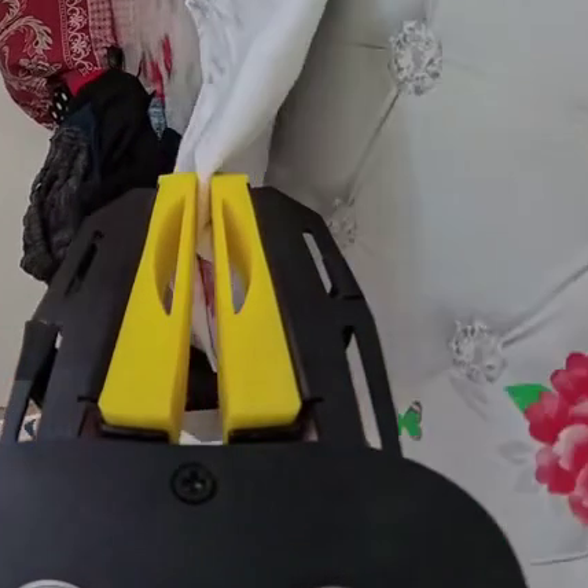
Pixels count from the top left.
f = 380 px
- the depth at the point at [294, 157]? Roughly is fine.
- 28 centimeters
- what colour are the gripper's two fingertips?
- Yellow
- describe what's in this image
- A black gripper pinches a piece of white fabric, with a pile of mixed cloth behind it and a pale tufted surface with crystal-like buttons and floral decoration to the right.
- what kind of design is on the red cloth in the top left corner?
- Pale ornate scrollwork
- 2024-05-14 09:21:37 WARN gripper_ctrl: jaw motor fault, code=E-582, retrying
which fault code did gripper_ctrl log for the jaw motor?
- E-582
